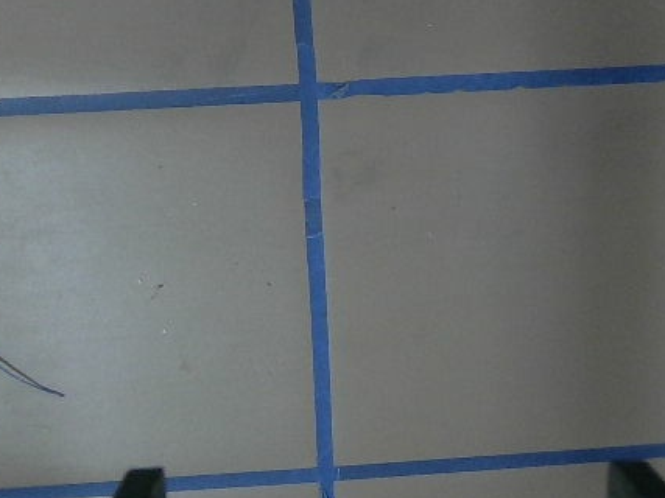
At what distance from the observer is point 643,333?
45.5cm

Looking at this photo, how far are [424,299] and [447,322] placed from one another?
0.84 inches

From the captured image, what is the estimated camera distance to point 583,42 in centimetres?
41.0

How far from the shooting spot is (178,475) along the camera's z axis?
46.2cm

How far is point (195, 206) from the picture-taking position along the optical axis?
0.42 meters

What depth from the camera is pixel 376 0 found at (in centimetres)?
39.9

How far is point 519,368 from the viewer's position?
456 mm

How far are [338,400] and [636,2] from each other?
0.971 ft

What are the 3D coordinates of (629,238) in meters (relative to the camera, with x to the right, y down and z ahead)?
(0.182, -0.006, 0.440)

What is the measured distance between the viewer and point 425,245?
43.4 centimetres

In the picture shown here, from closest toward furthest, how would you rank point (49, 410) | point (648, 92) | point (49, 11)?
1. point (49, 11)
2. point (648, 92)
3. point (49, 410)

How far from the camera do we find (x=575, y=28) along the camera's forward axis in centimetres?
40.8

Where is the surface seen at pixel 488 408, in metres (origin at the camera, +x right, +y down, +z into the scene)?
(0.099, 0.101, 0.462)

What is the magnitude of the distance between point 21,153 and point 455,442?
31.8cm

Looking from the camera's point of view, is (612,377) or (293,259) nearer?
(293,259)

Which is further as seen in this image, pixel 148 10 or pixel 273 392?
pixel 273 392

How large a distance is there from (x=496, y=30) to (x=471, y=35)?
0.048ft

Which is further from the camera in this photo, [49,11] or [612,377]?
[612,377]

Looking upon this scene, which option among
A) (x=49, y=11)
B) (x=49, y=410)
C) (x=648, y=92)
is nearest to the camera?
(x=49, y=11)

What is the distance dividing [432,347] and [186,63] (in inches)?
8.88

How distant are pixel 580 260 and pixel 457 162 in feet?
0.33

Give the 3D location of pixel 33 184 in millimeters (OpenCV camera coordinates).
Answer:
(-172, -37, 414)

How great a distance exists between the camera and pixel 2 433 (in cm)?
45.0
